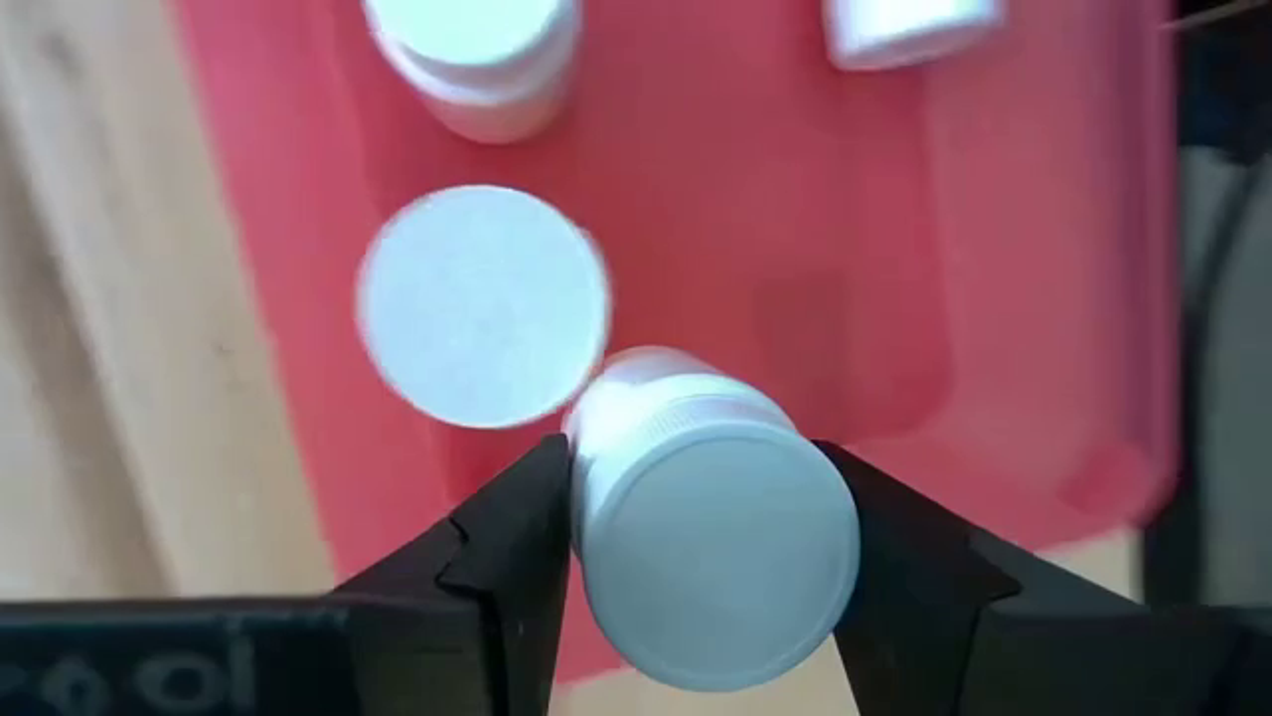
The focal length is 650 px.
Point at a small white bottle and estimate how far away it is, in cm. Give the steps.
Pixel: (885, 32)
Edge pixels: (825, 34), (984, 34)
Size in pixels = 984 - 825 = 159 px
Real size ~ 4.1 cm
Distance from the camera = focal length * real size / size in pixels = 650 * 4.1 / 159 = 16.8 cm
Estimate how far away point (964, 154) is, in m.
0.19
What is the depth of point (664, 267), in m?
0.19
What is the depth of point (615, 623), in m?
0.08
